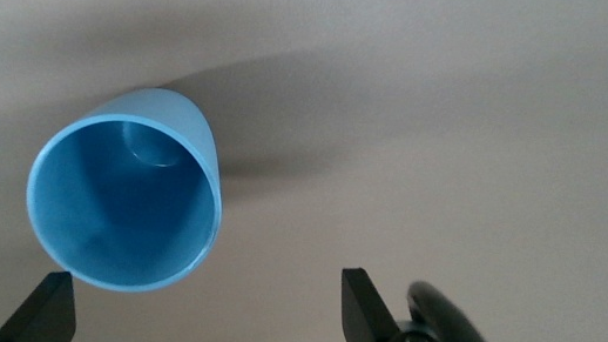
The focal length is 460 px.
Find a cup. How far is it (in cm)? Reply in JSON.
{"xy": [125, 209], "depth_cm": 24.7}
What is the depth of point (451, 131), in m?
0.294
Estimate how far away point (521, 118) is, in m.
0.292
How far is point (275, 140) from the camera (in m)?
0.295
